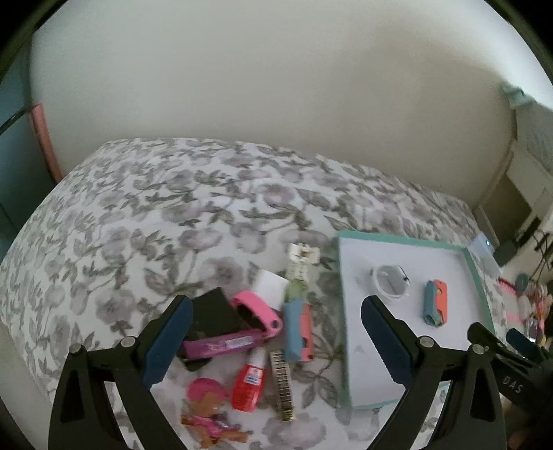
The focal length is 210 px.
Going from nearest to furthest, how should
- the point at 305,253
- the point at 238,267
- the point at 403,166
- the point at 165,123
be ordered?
the point at 305,253 < the point at 238,267 < the point at 403,166 < the point at 165,123

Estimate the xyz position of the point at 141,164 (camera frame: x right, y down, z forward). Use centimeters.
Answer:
(-34.7, -18.9, 44.7)

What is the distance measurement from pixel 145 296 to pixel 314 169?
1.340 ft

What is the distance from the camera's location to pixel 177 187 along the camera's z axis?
1.273 feet

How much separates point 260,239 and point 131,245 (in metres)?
0.21

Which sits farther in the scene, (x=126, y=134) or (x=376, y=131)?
(x=126, y=134)

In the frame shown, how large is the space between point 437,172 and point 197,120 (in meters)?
0.71

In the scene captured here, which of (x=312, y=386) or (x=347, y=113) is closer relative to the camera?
(x=312, y=386)

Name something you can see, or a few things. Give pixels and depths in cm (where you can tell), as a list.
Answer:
- teal tray (477, 278)
- red bottle (247, 381): 17.7 cm

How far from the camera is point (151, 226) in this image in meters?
0.32

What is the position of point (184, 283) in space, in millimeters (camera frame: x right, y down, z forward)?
(-122, 60, 261)

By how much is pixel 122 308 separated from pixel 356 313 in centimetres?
31.3

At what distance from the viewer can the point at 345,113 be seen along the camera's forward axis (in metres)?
0.44

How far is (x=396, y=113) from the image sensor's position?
397 millimetres

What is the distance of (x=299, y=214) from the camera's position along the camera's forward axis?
1.168ft

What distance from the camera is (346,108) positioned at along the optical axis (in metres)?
0.43

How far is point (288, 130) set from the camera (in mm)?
500

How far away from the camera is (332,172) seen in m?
0.45
